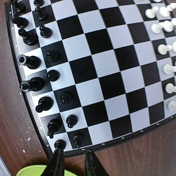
How far ahead of the fingertips is the board seen at (98, 64), measured along the gripper's pointing direction (cm)?
Answer: Roughly 9.7 cm.
I'm trying to aim at the board seen at (98, 64) — tell me the sideways and up/down shift. (Unit: cm)
Answer: Right: 3.2 cm, then up: 5.0 cm.
